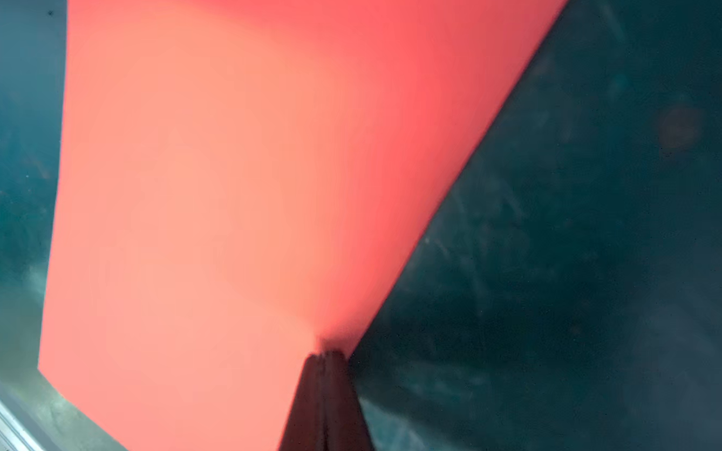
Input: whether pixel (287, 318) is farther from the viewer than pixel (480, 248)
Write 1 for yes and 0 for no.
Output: 1
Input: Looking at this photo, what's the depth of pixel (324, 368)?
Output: 9.1 centimetres
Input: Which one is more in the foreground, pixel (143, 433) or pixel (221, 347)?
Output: pixel (221, 347)
